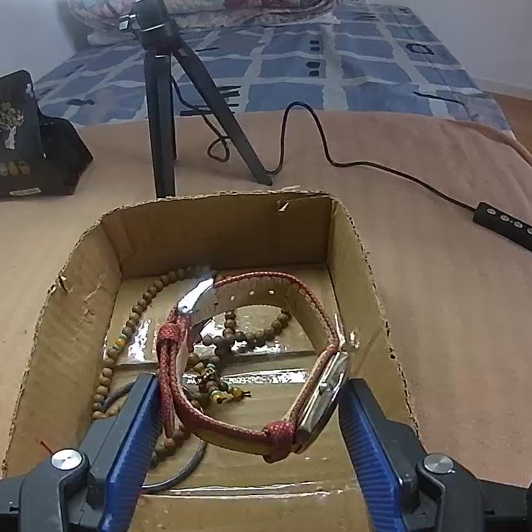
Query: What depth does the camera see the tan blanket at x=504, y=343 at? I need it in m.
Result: 0.235 m
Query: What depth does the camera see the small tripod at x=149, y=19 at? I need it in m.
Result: 0.260 m
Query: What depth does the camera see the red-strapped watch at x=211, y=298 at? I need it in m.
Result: 0.126 m
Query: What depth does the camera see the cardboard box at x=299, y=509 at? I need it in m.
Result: 0.177 m
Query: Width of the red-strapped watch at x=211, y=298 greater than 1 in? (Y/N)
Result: Y
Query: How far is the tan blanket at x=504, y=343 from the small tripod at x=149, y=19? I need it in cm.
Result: 35.1 cm
